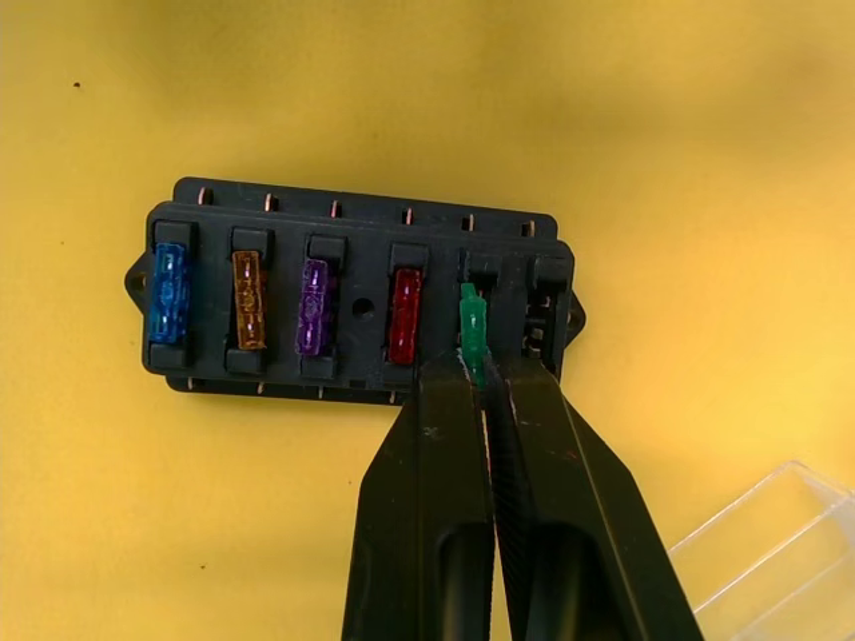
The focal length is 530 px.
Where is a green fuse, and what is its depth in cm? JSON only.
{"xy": [473, 306], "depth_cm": 10.5}
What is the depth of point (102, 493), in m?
0.136
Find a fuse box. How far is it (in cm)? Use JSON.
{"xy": [291, 293], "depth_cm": 11.2}
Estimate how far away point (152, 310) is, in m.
0.107
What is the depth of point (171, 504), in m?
0.138
